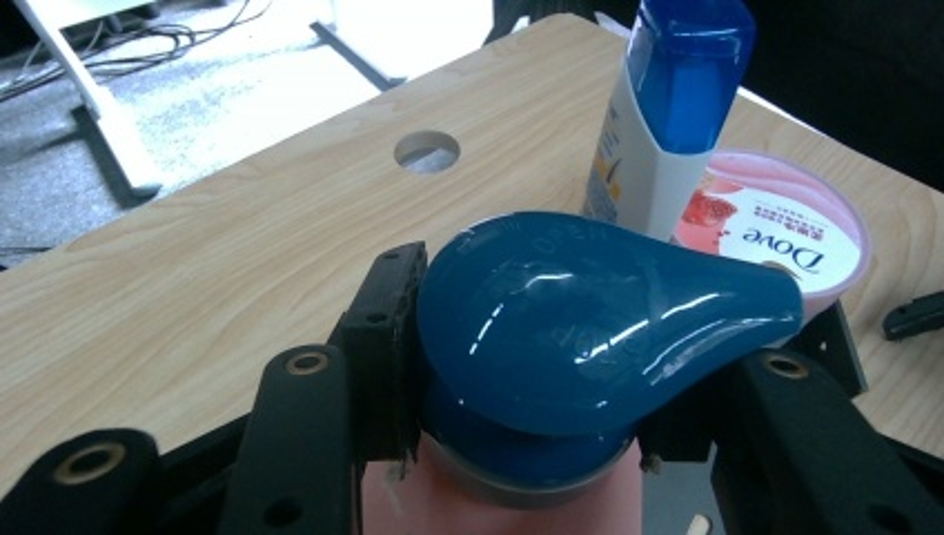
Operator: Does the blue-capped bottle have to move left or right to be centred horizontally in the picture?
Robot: Left
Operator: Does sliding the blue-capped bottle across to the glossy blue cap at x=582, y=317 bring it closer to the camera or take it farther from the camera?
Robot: Closer
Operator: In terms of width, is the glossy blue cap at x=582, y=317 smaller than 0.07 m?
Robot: Yes
